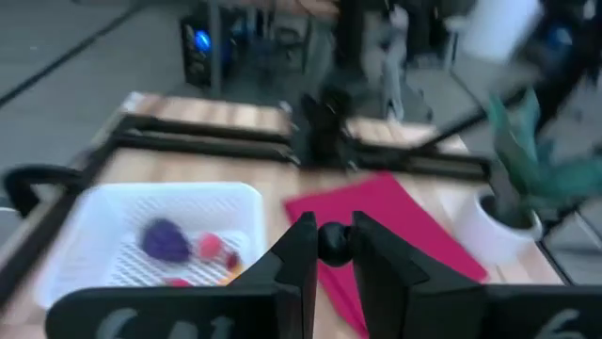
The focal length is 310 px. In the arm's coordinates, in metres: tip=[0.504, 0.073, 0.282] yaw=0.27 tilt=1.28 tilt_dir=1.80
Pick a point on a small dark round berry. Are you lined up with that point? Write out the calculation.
Small dark round berry: at (335, 242)
Where the gripper would land, going straight down: (332, 225)
Offset right in the picture ≈ 0.000 m
Offset up in the picture ≈ -0.009 m
Picture right, in the arm's axes = (cos(yaw), sin(yaw)) = (cos(0.27), sin(0.27)) = (0.964, 0.267)
Picture up, in the arm's axes = (-sin(yaw), cos(yaw)) = (-0.267, 0.964)
Move = offset right · picture right + offset up · picture up = 0.000 · (0.964, 0.267) + (-0.009) · (-0.267, 0.964) = (0.002, -0.009) m
New position = tip + move = (0.504, 0.073) + (0.002, -0.009) = (0.506, 0.064) m
Length of the move = √(0.002² + (-0.009)²) = 0.009 m
Lined up (within 0.02 m)? 0.009 < 0.02, so yes
